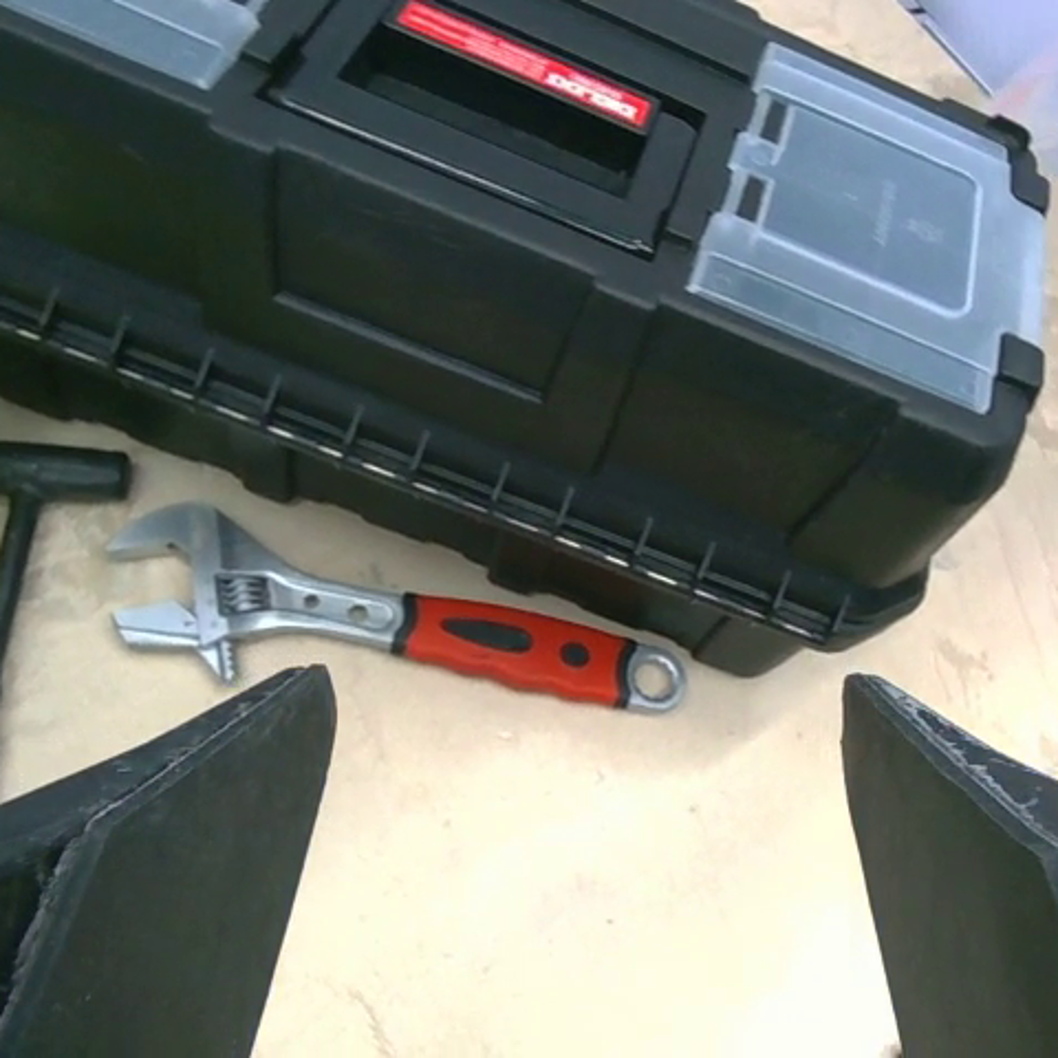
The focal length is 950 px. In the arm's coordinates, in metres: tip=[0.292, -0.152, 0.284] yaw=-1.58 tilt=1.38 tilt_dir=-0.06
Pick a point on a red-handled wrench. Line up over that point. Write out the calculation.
Red-handled wrench: pixel (545, 655)
Where the gripper would land: (436, 937)
Error right in the image ≈ 0.035 m
Error up in the image ≈ 0.117 m
Image right, in the arm's axes = (cos(yaw), sin(yaw)) = (cos(-1.58), sin(-1.58)) = (-0.009, -1.000)
Image up, in the arm's axes = (-sin(yaw), cos(yaw)) = (1.000, -0.009)
Move = error right × image right + error up × image up = 0.035 × (-0.009, -1.000) + 0.117 × (1.000, -0.009) = (0.117, -0.036) m
New position = tip + move = (0.292, -0.152) + (0.117, -0.036) = (0.409, -0.188) m
Distance to move = √(0.117² + (-0.036)²) = 0.122 m
Already lined up (within 0.02 m)? 0.122 ≥ 0.02, so no
